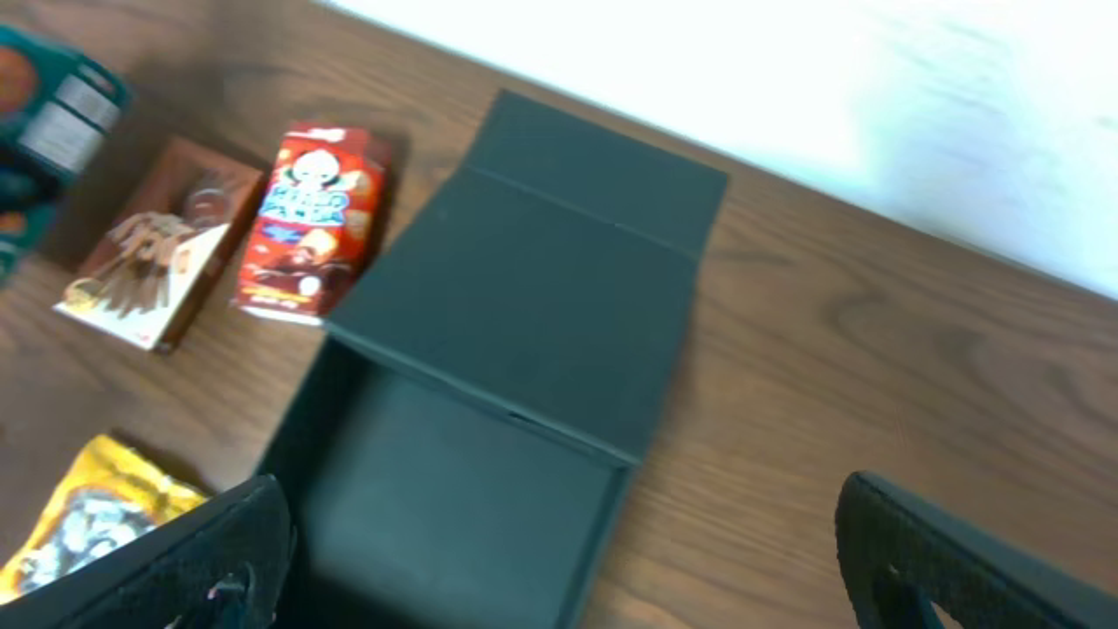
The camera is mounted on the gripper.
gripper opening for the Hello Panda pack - 7.6 centimetres
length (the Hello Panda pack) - 14.3 centimetres
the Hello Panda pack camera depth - 38.9 centimetres
